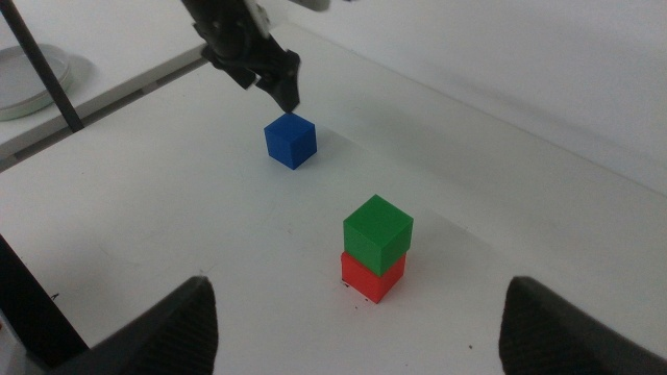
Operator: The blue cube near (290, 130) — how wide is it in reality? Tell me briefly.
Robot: Around 7.7 centimeters across.
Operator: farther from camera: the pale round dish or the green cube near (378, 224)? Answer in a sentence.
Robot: It's the pale round dish.
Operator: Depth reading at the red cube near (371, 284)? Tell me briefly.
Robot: Looks like 50.0 centimeters.
